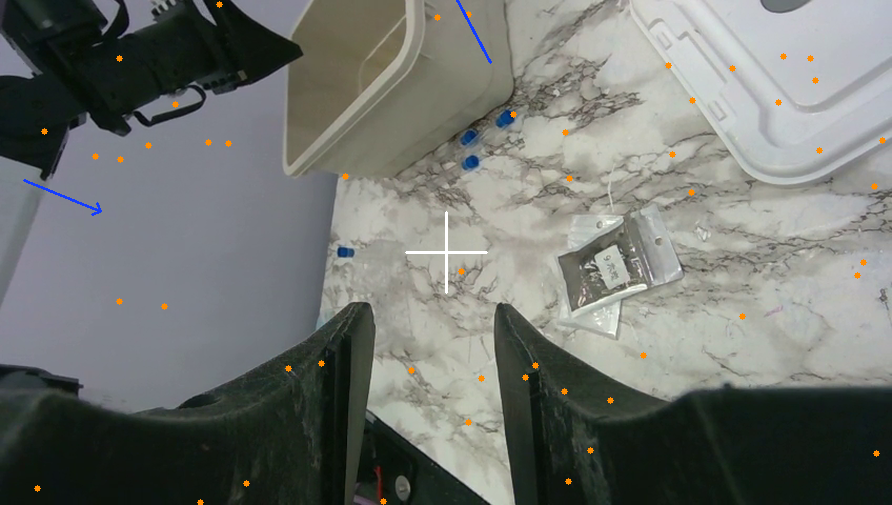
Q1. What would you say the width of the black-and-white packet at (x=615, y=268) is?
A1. Maybe 5.7 cm.

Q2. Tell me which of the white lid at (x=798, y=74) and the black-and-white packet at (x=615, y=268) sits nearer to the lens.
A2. The white lid sits closer.

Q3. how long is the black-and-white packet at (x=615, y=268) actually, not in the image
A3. Roughly 9.0 cm at its longest.

